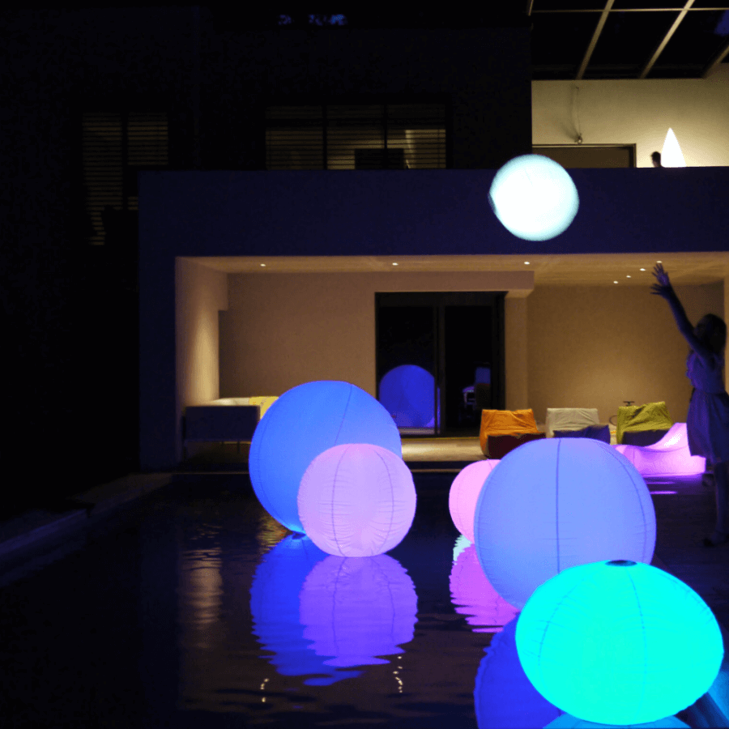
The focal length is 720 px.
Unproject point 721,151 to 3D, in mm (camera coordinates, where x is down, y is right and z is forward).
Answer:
(-4122, 6917, 14055)

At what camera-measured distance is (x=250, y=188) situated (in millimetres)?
9406

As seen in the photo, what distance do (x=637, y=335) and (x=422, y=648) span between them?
39.0 ft

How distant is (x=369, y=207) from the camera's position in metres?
9.38

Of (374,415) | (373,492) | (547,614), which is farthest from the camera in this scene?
(374,415)

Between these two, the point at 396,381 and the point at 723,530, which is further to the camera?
the point at 396,381

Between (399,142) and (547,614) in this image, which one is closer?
(547,614)

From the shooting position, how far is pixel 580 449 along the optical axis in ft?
11.0

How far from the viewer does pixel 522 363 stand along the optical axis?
13.0 metres

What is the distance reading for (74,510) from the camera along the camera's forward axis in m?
6.21

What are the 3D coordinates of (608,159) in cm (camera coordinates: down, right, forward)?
(-401, 476, 1414)

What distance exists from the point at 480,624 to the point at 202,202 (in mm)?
7219

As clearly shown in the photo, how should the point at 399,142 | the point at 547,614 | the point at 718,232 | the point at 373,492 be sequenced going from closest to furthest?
the point at 547,614 < the point at 373,492 < the point at 718,232 < the point at 399,142

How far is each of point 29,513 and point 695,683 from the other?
546cm

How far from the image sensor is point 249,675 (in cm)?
306

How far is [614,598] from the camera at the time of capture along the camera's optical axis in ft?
7.93

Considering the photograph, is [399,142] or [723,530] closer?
[723,530]

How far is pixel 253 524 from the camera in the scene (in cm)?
623

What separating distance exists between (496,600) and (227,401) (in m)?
7.17

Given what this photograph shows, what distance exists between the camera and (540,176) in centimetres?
669

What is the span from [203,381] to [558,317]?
706 centimetres

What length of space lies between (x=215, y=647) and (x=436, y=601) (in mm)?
1276

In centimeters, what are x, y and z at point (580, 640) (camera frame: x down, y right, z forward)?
(91, 71, 238)
